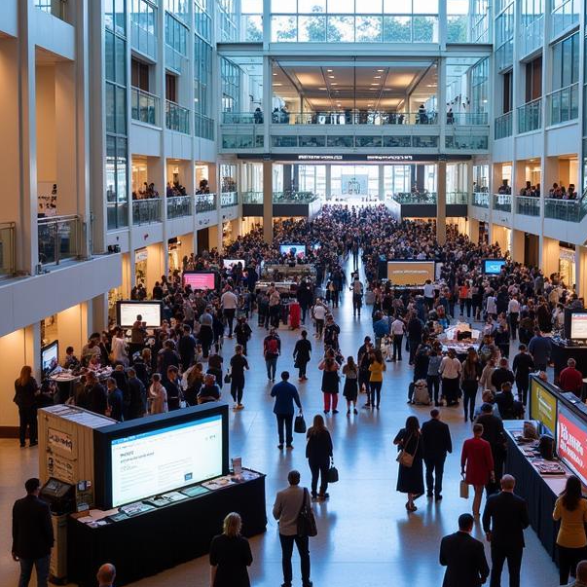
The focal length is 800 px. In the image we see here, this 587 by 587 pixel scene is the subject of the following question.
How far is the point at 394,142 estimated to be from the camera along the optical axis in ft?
135

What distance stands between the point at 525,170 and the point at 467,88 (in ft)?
42.8

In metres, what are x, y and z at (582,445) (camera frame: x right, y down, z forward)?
(3.56, 1.87, 9.83)

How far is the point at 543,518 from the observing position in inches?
373

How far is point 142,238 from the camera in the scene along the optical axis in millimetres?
25296

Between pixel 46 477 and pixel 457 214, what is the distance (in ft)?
130

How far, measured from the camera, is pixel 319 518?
10.5m

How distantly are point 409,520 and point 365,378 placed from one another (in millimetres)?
5888

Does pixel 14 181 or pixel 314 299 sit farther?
pixel 314 299

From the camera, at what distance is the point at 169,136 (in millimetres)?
30376

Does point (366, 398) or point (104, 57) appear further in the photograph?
point (104, 57)

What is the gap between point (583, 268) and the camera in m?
25.1

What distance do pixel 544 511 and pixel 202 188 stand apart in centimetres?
3054

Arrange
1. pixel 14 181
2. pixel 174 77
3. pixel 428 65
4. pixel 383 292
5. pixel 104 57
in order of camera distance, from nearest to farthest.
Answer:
pixel 14 181 → pixel 104 57 → pixel 383 292 → pixel 174 77 → pixel 428 65

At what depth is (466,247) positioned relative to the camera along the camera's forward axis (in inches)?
1509

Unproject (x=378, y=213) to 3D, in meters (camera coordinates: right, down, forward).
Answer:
(7.92, -7.46, 74.11)

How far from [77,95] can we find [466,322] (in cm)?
1348

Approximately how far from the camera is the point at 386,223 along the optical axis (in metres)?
56.2

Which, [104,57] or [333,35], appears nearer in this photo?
[104,57]

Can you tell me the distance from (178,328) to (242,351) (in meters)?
3.30

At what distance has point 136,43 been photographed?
83.4 feet

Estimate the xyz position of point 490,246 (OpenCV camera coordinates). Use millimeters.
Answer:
(8551, -2021, 34238)

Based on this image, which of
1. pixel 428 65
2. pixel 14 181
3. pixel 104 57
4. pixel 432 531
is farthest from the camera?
pixel 428 65
